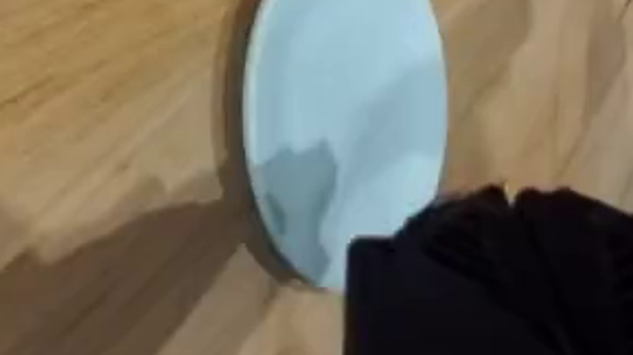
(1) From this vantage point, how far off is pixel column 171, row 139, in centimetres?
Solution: 19.6 centimetres
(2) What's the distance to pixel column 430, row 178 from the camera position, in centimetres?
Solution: 29.1 centimetres
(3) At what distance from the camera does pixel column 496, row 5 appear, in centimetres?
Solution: 35.6 centimetres
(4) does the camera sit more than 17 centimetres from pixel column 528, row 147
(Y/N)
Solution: Y
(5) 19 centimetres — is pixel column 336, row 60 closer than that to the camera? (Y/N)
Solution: N
